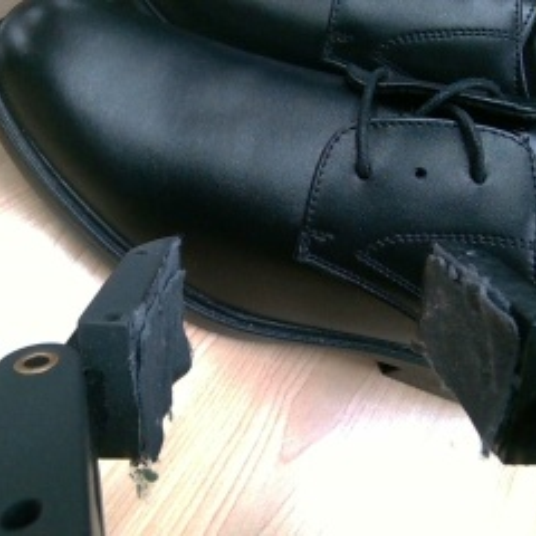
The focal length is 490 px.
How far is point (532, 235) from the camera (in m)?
0.154
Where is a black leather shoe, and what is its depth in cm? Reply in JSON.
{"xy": [309, 173], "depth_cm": 16.4}
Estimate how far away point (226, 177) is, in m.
0.167
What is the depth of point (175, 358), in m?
0.095
